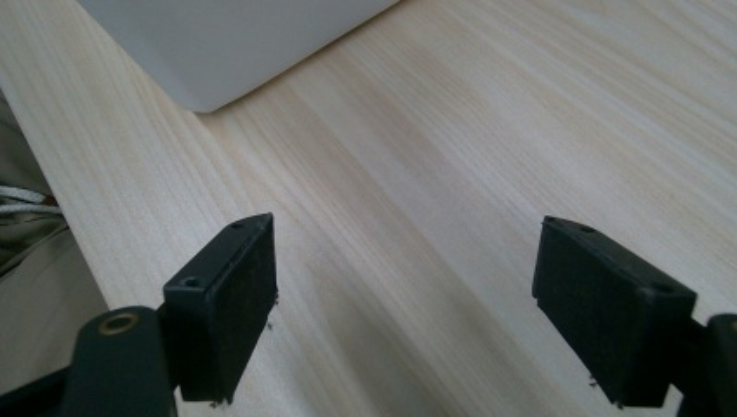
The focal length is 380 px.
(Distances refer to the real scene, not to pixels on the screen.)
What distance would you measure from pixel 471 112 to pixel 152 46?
118 mm

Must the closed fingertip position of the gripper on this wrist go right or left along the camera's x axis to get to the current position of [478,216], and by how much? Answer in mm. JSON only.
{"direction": "right", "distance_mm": 32}

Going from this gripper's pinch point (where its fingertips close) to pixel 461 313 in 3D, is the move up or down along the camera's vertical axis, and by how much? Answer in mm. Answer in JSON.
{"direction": "down", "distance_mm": 29}

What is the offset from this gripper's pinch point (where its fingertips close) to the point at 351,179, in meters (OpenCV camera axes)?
(-0.015, -0.018, 0.035)

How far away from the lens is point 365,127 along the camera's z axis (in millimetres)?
156

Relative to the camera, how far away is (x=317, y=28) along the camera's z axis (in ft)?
0.51

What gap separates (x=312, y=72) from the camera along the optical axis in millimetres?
168

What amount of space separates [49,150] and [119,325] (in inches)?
5.82

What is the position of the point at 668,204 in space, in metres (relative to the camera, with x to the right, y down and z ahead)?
(0.108, -0.001, 0.134)

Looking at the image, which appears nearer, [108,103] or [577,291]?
[577,291]

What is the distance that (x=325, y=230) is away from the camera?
14.1cm

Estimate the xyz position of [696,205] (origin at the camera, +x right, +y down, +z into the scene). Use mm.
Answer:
(117, -1, 133)

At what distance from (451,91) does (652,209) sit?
3.43 inches

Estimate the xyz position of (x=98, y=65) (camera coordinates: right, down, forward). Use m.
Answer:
(-0.129, -0.069, 0.180)

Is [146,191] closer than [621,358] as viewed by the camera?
No

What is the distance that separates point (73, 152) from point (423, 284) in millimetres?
158

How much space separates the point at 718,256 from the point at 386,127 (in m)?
0.12

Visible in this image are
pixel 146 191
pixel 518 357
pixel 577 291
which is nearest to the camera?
pixel 577 291

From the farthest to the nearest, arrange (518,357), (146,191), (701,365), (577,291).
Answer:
(146,191) → (518,357) → (577,291) → (701,365)

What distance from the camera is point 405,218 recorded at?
0.461ft

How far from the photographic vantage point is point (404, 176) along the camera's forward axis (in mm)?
147

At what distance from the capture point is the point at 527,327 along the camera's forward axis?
0.12 meters

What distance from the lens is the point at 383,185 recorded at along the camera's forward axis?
146 mm

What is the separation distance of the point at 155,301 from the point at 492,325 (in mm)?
118

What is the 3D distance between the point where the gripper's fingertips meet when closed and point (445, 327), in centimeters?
4.0

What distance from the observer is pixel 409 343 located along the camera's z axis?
12.5 cm

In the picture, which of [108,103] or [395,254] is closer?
[395,254]
